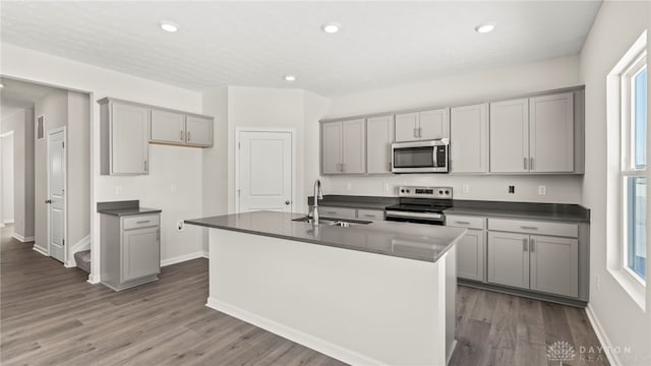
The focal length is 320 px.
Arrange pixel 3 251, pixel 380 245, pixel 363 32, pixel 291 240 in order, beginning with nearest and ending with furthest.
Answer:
pixel 380 245, pixel 291 240, pixel 363 32, pixel 3 251

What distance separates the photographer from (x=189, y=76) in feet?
14.0

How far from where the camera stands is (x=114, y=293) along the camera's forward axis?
3621 mm

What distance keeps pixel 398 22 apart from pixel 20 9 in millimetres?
3111

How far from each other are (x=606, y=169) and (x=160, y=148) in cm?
510

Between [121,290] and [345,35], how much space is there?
3.76 metres

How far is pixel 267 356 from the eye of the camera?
2336 millimetres

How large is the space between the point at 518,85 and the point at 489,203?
1491mm

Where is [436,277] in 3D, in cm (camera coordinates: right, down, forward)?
(67, 56, 191)

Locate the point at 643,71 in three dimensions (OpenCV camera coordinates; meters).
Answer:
(2.08, -0.73, 2.08)

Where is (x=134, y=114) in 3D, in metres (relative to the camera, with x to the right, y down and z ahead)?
(-2.46, -0.88, 4.09)

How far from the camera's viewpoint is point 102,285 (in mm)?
3885

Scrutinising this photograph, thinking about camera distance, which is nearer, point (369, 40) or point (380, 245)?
point (380, 245)

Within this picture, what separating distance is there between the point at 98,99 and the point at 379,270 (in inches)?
159

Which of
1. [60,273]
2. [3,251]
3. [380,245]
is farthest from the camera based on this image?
[3,251]

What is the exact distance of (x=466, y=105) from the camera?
3.98 meters

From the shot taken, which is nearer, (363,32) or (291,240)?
(291,240)

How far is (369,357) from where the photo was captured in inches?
86.3

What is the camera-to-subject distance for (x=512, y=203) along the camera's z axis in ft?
12.9

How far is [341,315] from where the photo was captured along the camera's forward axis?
232 centimetres

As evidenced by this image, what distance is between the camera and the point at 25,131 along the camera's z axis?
6305mm

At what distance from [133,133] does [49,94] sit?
2376mm
